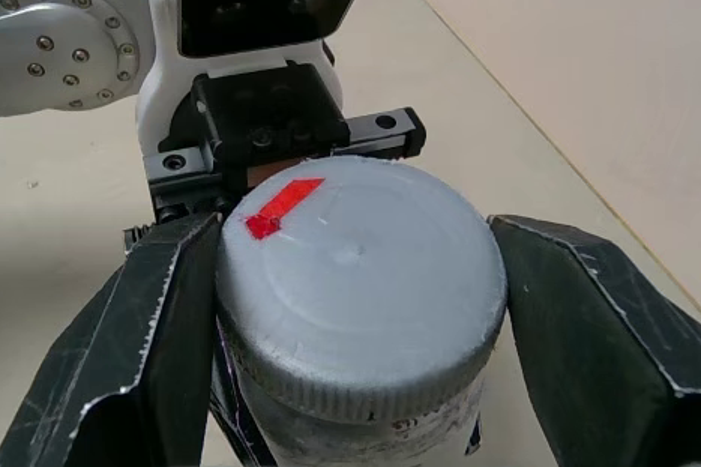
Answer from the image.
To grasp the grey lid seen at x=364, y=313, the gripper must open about 4.4cm.
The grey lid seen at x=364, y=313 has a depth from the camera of 8.6cm.
